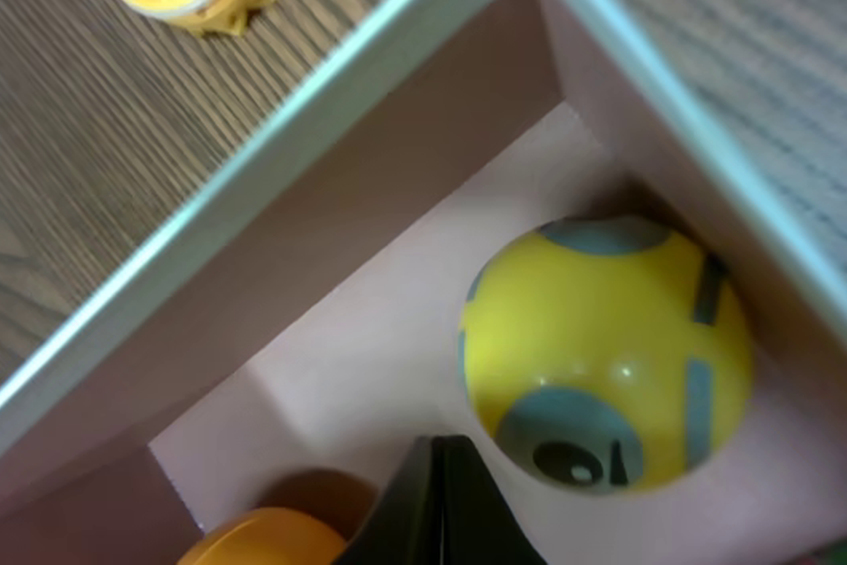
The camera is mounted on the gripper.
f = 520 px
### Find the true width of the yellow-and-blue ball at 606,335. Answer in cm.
5

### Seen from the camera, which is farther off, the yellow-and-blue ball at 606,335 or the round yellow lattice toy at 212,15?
round yellow lattice toy

